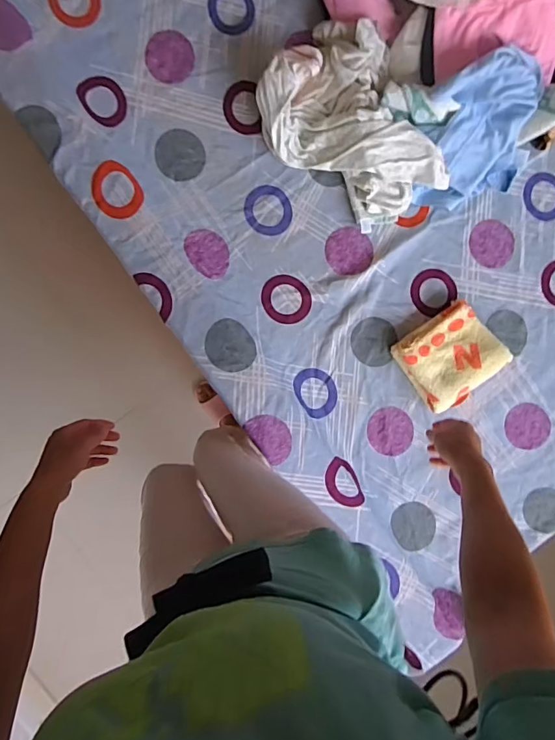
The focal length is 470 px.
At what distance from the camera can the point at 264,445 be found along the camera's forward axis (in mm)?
829

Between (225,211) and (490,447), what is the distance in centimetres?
68.0

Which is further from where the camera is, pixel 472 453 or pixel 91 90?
pixel 91 90

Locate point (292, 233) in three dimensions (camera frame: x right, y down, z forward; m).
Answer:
(0.029, -0.256, 0.878)

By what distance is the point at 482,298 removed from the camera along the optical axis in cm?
91.1

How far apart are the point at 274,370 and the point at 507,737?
0.663 m

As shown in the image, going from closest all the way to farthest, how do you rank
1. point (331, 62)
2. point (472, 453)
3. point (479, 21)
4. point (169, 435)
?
point (472, 453), point (479, 21), point (331, 62), point (169, 435)

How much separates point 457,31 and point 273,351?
2.009 feet

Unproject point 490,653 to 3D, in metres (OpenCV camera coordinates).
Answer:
(0.165, 0.218, 0.361)

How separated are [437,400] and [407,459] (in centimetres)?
12.6

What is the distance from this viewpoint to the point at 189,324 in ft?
2.680

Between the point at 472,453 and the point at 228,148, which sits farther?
the point at 228,148

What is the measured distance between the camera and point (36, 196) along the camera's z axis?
79.83 inches

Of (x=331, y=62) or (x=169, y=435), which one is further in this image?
(x=169, y=435)

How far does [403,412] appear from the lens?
35.40 inches

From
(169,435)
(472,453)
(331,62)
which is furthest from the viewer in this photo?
(169,435)

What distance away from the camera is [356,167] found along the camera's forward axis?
84.8cm

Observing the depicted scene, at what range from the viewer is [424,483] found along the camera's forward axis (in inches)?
35.68

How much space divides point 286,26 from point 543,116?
48.8 cm

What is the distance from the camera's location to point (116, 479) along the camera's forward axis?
1139 mm

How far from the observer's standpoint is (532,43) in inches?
30.22

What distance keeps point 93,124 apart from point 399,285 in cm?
61.9

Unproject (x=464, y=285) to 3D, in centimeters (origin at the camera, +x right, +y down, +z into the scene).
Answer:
(36.1, -16.4, 90.6)
